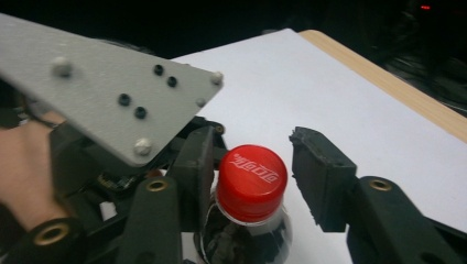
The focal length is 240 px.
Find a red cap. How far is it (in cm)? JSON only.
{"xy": [251, 184], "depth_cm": 8.4}
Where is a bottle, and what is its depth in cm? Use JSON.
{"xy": [243, 237], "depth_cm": 10.1}
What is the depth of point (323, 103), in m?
0.41
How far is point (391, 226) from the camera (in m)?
0.05
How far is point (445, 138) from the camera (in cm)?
36.7
